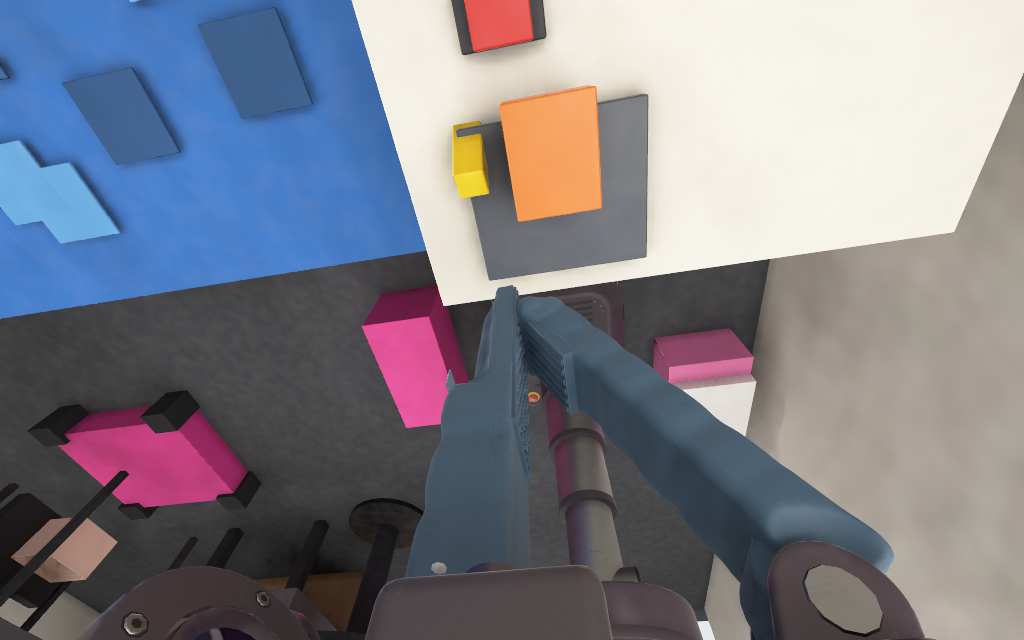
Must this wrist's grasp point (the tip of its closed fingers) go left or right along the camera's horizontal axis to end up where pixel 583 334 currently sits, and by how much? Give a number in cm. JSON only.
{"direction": "right", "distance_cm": 2.2}

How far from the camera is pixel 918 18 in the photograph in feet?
1.169

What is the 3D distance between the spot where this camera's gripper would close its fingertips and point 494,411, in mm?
91

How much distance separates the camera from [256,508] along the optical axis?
2.120 metres

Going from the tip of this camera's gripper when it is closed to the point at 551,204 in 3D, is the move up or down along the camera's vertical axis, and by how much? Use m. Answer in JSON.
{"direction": "up", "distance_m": 0.104}

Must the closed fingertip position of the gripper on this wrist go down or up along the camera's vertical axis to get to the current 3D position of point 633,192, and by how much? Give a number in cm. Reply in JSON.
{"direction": "up", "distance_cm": 13.4}

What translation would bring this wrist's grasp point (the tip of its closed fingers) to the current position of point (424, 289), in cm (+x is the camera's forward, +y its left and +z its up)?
(117.9, 31.4, 10.5)

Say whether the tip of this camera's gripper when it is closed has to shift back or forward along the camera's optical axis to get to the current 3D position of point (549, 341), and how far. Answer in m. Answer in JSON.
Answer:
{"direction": "back", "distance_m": 0.051}

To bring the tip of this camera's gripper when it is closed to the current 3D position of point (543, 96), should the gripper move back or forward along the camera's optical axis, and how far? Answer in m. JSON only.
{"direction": "forward", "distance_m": 0.115}

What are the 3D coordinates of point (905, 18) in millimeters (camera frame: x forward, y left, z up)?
(356, -357, 274)

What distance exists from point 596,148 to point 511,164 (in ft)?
0.244

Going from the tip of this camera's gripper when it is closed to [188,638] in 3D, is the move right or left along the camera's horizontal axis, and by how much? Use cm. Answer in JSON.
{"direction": "left", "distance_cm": 5.1}

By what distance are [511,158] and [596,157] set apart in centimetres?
7.4

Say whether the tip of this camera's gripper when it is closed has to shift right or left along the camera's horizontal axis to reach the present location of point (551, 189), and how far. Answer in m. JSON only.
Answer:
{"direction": "right", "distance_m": 0.030}

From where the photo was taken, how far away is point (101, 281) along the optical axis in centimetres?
82.1

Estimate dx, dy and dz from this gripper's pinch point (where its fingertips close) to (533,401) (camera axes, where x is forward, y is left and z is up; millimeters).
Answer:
(1201, -71, -295)

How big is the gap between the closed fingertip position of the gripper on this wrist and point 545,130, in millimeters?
203

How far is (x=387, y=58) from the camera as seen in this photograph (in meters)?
0.376

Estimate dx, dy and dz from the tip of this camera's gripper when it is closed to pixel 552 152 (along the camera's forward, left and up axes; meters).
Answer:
(0.136, -0.030, 0.142)

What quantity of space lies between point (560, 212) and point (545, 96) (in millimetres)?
96
